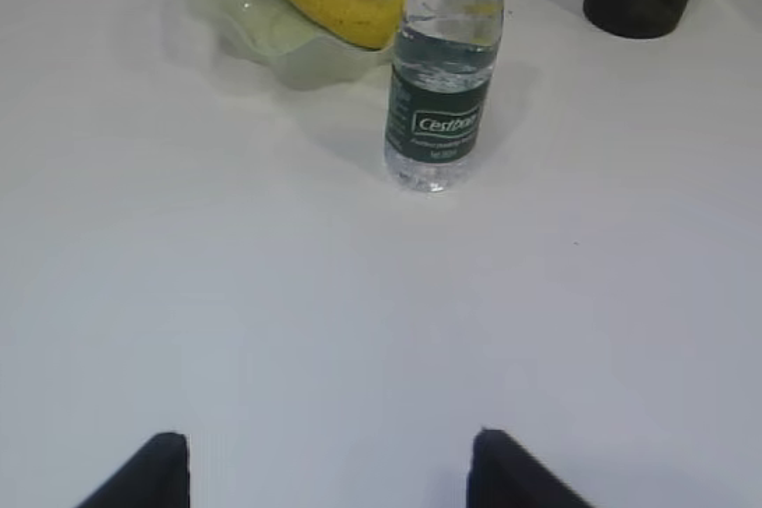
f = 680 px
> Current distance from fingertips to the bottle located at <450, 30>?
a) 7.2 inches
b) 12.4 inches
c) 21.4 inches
b)
